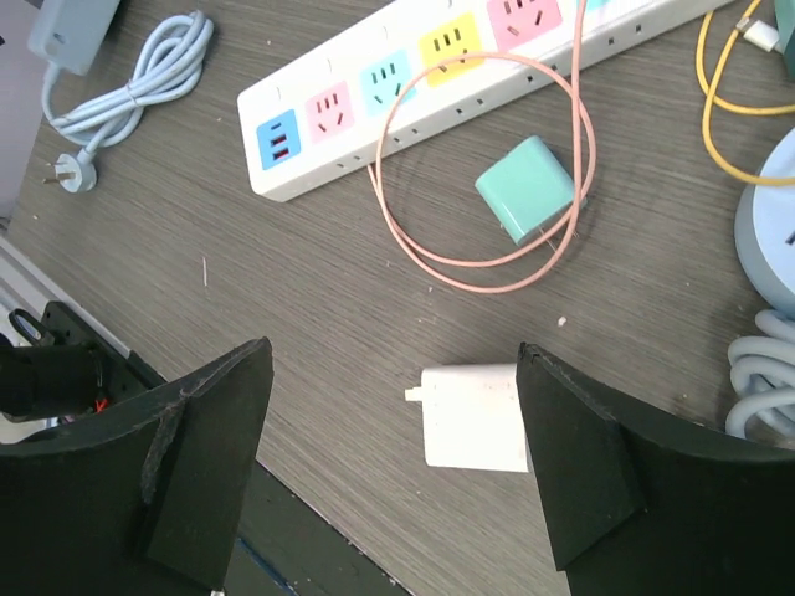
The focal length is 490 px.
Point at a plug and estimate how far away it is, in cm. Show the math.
Location: (76, 173)
Endpoints: (55, 164), (96, 178)
Apparent size = sqrt((96 - 55)**2 + (178 - 164)**2) = 43 px
Actual size ~ 4.0 cm
Distance = focal length * actual size / apparent size = 490 * 4.0 / 43 = 45.6 cm
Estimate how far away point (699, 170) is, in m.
0.237
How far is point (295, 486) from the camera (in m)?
0.338
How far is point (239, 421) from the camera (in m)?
0.123
